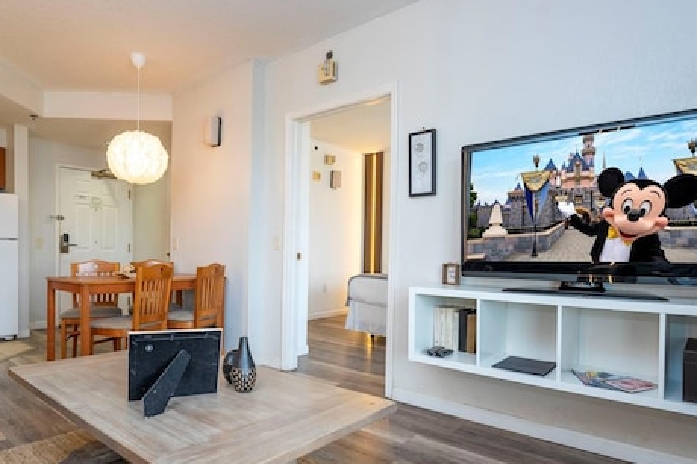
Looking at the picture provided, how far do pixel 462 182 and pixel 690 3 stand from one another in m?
1.16

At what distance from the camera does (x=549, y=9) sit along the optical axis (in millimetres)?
2499

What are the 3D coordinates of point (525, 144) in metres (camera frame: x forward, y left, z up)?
(2.44, -0.89, 0.44)

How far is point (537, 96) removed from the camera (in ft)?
8.22

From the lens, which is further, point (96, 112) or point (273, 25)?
point (96, 112)

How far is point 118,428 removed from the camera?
1.15 m

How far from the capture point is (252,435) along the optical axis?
3.85 ft

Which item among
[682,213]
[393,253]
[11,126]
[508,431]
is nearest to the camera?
[682,213]

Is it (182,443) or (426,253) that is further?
(426,253)

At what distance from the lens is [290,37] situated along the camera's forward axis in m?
3.38

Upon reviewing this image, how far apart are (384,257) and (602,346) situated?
4.73m

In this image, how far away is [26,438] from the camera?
6.51 ft

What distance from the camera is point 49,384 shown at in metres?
1.47

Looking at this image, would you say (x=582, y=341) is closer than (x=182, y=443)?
No

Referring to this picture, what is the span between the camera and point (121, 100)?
4455mm

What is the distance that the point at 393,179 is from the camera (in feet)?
9.79

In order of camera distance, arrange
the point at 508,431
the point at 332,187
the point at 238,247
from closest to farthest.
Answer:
the point at 508,431
the point at 238,247
the point at 332,187

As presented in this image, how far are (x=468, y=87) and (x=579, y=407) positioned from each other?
5.95 feet

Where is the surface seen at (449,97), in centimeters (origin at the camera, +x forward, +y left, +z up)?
(279, -58, 79)

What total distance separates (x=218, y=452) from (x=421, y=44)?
8.72 feet

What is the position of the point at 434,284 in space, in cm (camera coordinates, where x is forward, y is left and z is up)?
(275, -50, -32)

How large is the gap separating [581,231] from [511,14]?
1.25 m

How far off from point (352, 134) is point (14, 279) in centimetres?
432
